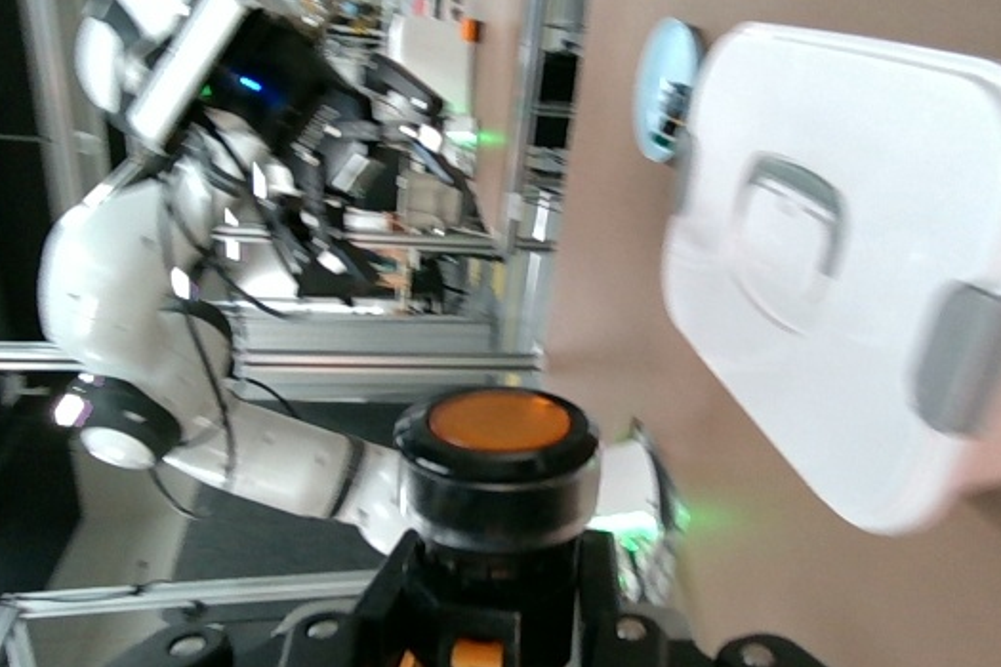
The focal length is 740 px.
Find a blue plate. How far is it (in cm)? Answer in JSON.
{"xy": [664, 88], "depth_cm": 98.3}
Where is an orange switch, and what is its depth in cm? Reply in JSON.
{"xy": [500, 443], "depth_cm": 12.8}
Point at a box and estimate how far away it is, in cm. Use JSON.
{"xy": [858, 284], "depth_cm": 37.3}
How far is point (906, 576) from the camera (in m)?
0.546
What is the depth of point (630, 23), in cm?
116.4
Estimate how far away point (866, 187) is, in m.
0.370
